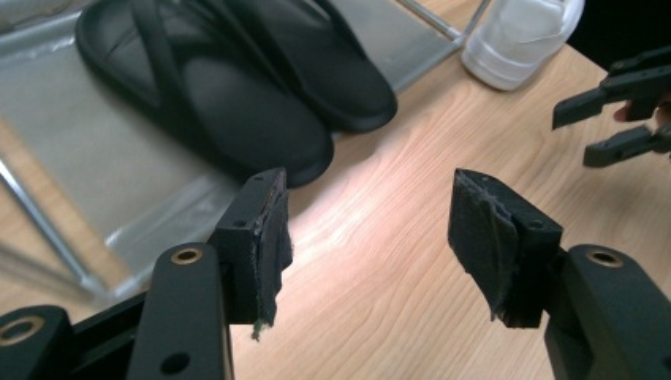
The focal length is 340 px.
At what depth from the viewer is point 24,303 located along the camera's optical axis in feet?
0.705

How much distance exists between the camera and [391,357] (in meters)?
0.242

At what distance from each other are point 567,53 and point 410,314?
18.01 inches

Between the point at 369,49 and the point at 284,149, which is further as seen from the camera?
the point at 369,49

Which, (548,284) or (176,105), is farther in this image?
(176,105)

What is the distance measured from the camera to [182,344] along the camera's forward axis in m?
0.050

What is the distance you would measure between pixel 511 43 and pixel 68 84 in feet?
1.408

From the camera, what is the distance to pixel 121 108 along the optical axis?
0.964ft

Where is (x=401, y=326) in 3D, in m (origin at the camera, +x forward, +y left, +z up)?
(0.254, -0.049, -0.101)

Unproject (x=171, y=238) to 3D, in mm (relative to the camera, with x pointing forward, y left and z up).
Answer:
(246, 118, -35)

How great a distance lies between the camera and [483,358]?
25.5 cm

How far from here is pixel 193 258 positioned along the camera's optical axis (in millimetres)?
69

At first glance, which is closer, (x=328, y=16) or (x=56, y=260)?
(x=56, y=260)

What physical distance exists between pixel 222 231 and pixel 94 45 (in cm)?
32.4

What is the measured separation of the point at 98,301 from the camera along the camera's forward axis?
8.47 inches

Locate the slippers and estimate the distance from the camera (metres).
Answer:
(238, 103), 0.281 metres

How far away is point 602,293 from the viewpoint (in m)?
0.058

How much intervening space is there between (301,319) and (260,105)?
0.171 metres
